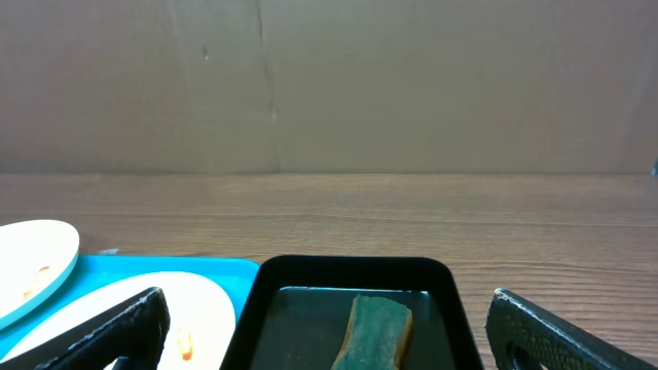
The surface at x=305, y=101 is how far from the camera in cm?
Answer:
57.7
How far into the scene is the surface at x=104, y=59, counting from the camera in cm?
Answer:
58.5
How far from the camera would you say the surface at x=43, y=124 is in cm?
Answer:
66.3
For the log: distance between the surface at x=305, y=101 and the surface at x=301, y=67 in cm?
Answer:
5.6
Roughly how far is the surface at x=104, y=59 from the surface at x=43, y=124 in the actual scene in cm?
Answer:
21.7
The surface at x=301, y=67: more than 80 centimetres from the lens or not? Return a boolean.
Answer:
False
